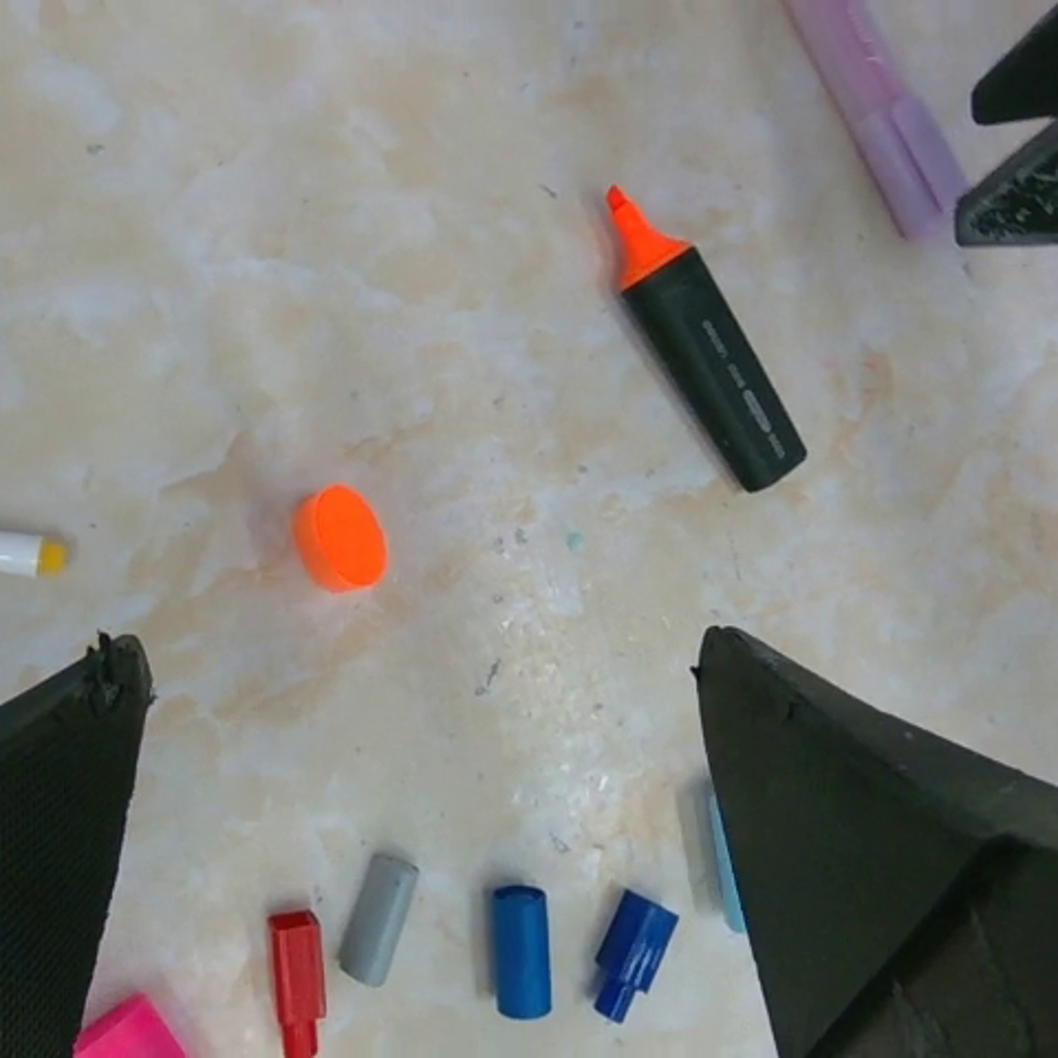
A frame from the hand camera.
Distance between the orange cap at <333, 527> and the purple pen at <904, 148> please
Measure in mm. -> 229
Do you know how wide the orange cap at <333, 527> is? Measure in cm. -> 2.0
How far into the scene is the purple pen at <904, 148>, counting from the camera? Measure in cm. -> 30.7
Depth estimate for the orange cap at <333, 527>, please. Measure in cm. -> 23.0
